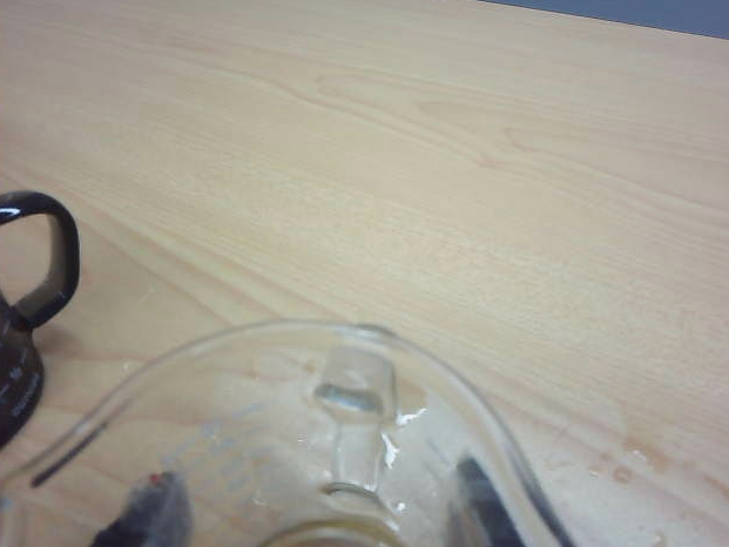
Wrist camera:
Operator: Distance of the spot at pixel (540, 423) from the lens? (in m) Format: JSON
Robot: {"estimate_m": 0.139}
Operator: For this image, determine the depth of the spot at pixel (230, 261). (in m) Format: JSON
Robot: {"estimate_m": 0.188}
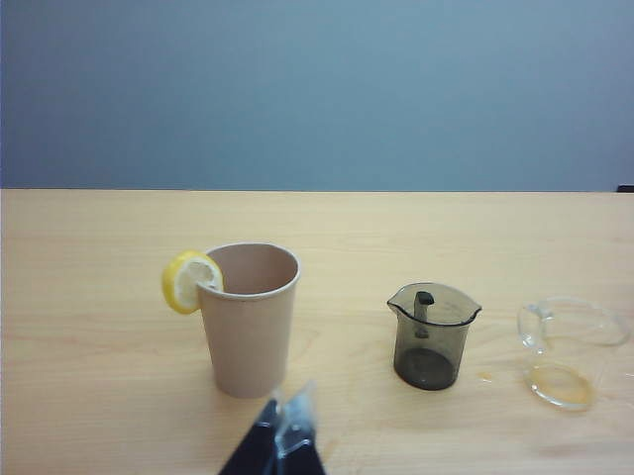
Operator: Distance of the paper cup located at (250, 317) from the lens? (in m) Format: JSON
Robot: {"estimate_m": 0.281}
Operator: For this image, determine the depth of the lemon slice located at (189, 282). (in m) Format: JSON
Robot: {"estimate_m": 0.283}
